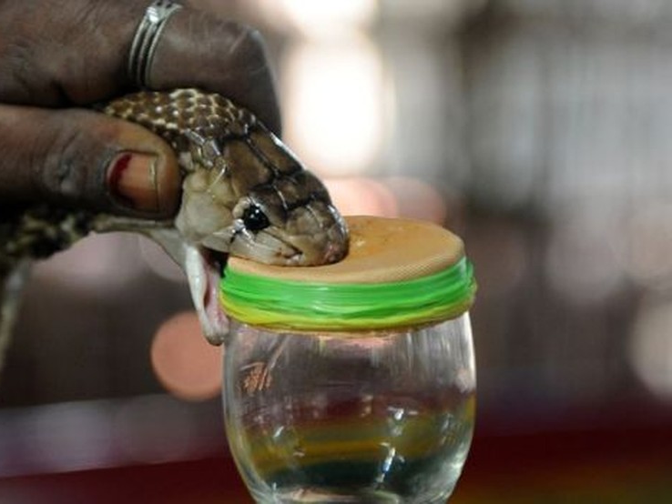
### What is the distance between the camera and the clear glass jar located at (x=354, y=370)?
0.725 metres.

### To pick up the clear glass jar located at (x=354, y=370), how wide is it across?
0.070 metres.

